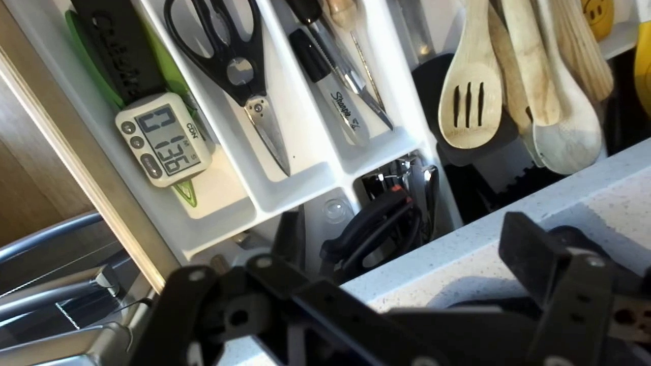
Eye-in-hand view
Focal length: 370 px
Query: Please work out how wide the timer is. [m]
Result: 0.064 m
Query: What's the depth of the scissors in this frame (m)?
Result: 0.361 m
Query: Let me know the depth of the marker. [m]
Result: 0.383 m
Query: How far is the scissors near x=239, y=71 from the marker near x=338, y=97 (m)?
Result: 0.101 m
